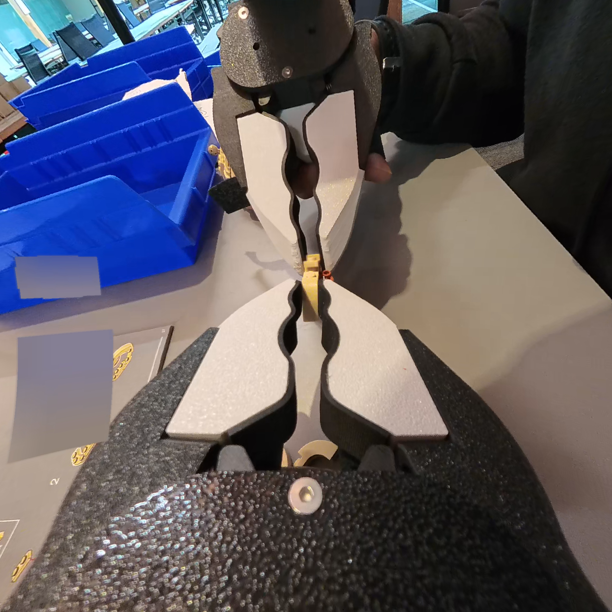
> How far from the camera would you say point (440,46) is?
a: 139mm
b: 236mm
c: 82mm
b
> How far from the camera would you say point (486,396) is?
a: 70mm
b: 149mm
b
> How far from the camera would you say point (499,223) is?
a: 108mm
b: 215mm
b
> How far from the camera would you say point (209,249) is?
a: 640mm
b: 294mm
b
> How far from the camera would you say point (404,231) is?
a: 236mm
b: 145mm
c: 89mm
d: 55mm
a
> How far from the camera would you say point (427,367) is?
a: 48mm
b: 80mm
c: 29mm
b
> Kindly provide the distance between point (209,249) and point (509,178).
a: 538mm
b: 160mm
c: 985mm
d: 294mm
d
